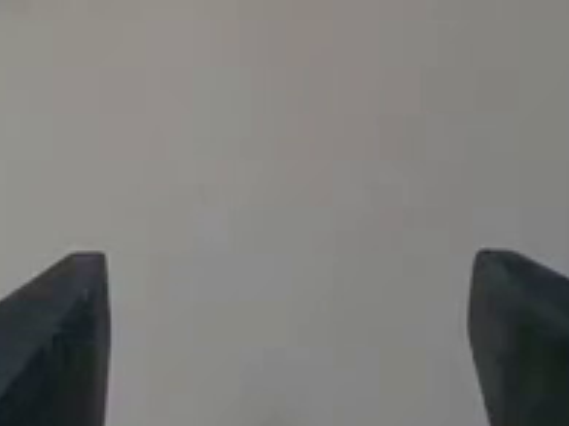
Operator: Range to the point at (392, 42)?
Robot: 21.0 cm
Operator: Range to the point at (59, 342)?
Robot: 8.2 cm
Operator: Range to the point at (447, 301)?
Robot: 19.1 cm
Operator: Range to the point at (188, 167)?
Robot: 19.7 cm
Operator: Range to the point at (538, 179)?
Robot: 20.1 cm
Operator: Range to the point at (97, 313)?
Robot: 9.4 cm
